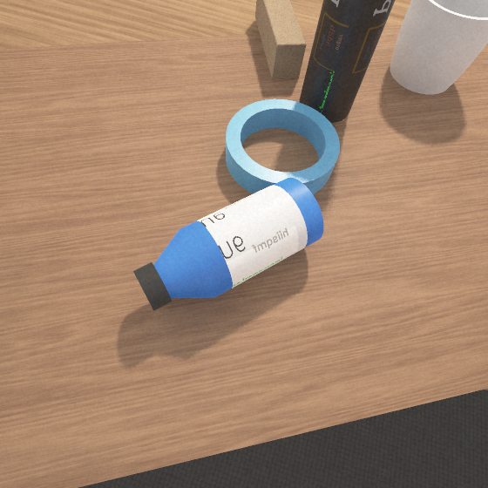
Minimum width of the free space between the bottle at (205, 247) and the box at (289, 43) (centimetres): 16 centimetres
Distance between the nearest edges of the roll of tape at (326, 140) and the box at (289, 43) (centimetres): 6 centimetres
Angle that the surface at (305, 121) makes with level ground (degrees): 89 degrees
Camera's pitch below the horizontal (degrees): 62 degrees
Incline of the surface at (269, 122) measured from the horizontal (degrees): 90 degrees
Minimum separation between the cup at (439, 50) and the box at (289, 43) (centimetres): 10 centimetres
